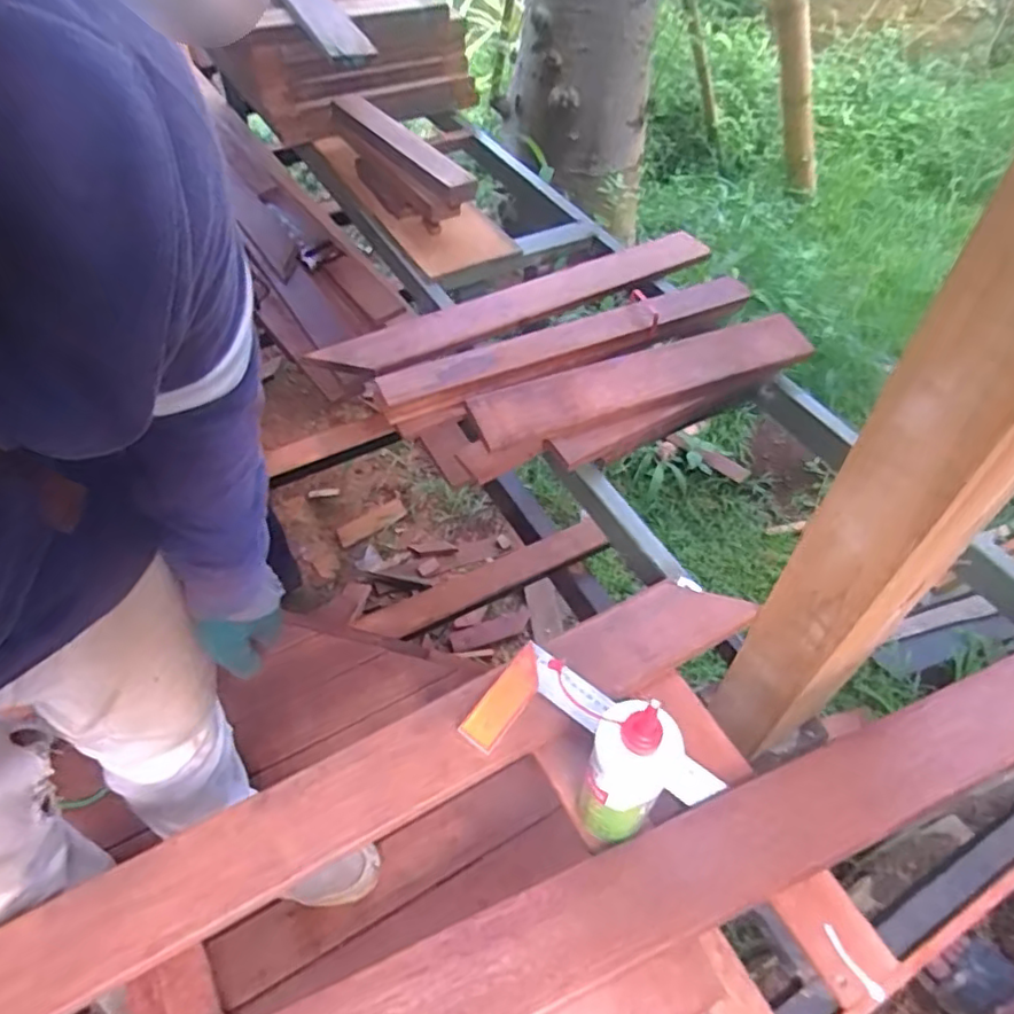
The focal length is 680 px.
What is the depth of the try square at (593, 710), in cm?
67.2
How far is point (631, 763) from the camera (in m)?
0.53
